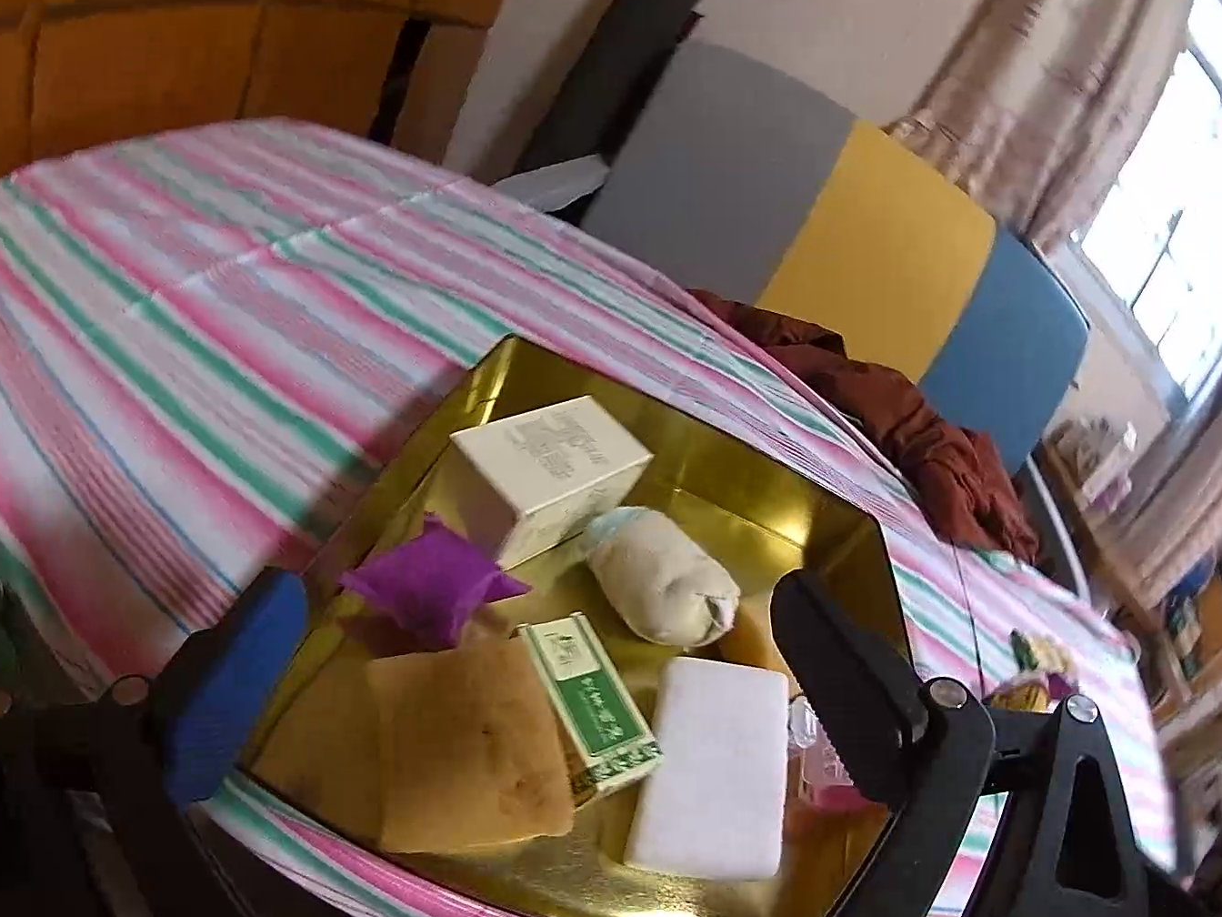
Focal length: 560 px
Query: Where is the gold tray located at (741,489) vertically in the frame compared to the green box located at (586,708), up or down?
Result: up
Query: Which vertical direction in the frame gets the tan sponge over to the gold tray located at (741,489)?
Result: up
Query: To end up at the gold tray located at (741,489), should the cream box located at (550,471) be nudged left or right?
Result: right
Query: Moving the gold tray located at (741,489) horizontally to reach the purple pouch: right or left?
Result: left
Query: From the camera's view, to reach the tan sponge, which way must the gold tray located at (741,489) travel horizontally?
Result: left
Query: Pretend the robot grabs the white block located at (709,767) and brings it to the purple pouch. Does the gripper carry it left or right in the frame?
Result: left
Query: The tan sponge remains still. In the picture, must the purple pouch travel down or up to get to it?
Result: down
